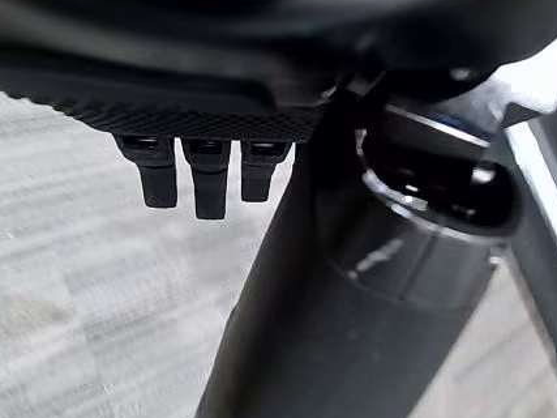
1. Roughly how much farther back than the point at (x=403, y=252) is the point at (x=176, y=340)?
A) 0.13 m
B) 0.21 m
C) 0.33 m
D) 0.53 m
D
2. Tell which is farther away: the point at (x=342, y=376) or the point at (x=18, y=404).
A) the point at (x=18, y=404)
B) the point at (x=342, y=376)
A
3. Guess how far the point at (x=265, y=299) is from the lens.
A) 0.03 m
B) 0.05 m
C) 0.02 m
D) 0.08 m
D
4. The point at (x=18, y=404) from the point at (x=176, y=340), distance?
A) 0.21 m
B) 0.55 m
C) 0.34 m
A
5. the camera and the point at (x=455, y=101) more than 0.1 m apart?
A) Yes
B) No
B
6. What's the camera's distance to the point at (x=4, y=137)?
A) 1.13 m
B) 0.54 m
B
